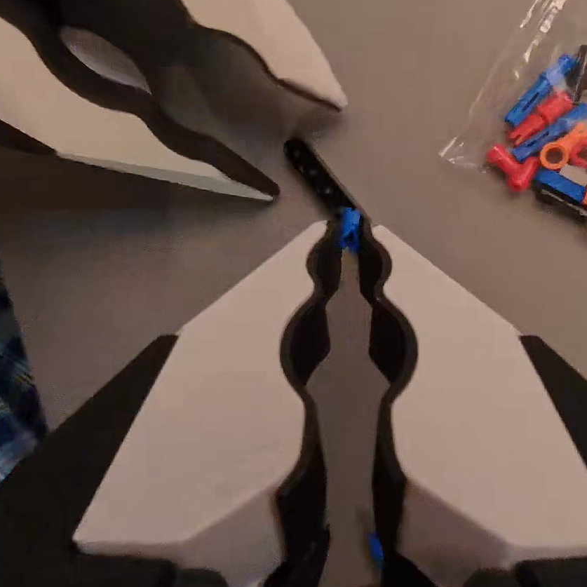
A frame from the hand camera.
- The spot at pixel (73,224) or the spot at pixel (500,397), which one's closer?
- Of the spot at pixel (500,397) and the spot at pixel (73,224), the one in front from the camera's view is the spot at pixel (500,397).
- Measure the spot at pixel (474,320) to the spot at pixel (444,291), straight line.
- Straight-line distance, the spot at pixel (474,320) to the spot at pixel (444,291): 1 cm.
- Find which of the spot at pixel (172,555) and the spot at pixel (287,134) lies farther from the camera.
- Between the spot at pixel (172,555) and the spot at pixel (287,134), the object deeper in the scene is the spot at pixel (287,134).
